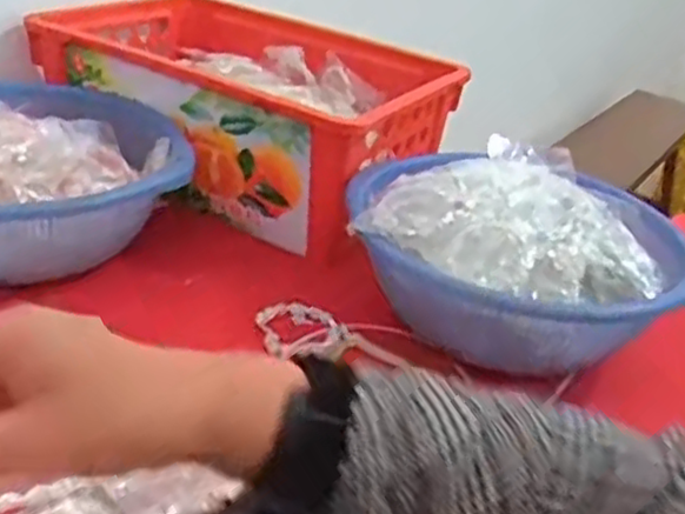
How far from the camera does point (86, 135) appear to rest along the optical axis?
0.633 meters

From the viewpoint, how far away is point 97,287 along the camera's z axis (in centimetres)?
62.8

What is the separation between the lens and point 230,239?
715 millimetres

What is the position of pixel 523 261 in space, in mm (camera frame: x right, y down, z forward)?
(121, 3, 541)

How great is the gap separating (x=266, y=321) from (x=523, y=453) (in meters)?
0.329

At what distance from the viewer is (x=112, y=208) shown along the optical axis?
58.7cm

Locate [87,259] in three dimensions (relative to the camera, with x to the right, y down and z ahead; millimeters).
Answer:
(-188, 2, 602)

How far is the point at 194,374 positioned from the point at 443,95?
541mm

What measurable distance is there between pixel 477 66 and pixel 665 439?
100.38 inches

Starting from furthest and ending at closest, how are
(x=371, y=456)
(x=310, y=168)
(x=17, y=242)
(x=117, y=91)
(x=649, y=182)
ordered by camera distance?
1. (x=649, y=182)
2. (x=117, y=91)
3. (x=310, y=168)
4. (x=17, y=242)
5. (x=371, y=456)

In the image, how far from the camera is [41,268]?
0.585m

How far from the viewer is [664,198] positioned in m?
2.431

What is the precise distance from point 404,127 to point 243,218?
17.1cm

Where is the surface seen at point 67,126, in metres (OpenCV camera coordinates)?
(-0.214, -0.102, 0.635)

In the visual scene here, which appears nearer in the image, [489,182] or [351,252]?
[489,182]

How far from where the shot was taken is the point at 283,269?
0.713m

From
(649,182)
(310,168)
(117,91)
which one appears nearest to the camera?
(310,168)

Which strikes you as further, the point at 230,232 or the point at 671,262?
the point at 230,232

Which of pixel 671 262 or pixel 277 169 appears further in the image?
pixel 277 169

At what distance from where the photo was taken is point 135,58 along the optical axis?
2.334 feet

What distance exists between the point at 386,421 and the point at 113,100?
509mm

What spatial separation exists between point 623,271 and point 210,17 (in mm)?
528

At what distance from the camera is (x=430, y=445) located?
1.014ft
